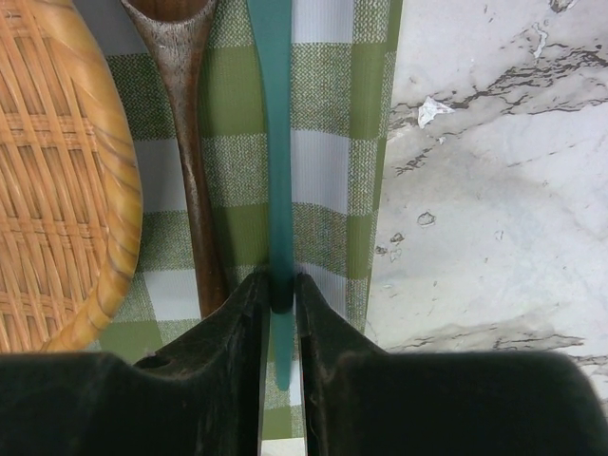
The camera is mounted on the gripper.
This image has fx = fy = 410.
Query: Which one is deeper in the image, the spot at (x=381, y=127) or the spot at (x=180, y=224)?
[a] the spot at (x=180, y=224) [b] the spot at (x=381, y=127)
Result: [a] the spot at (x=180, y=224)
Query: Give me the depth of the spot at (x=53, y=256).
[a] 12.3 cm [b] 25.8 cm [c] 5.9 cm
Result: [a] 12.3 cm
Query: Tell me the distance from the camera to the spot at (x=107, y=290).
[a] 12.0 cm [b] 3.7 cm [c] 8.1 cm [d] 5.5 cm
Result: [a] 12.0 cm
